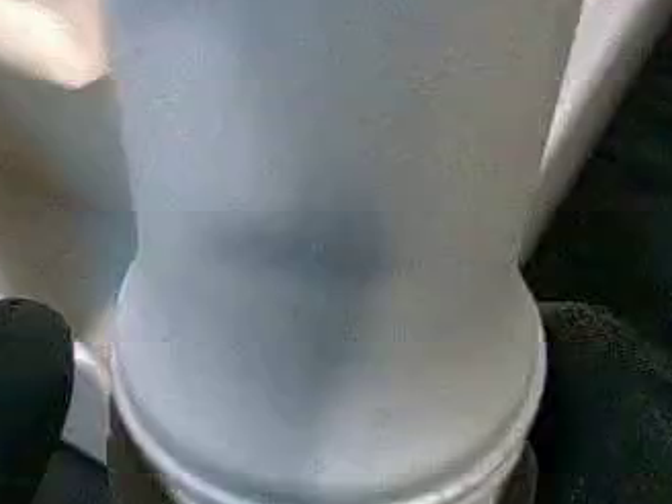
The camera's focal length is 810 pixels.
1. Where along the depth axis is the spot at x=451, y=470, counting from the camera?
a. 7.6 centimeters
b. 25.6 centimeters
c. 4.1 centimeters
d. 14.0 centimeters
a
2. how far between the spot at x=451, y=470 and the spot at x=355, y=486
0.9 centimeters
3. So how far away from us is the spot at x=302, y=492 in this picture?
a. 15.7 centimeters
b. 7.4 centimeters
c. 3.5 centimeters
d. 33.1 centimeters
b
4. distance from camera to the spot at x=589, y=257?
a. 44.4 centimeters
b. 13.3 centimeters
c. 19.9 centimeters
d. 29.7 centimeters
c
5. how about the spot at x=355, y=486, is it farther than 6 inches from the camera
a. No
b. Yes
a
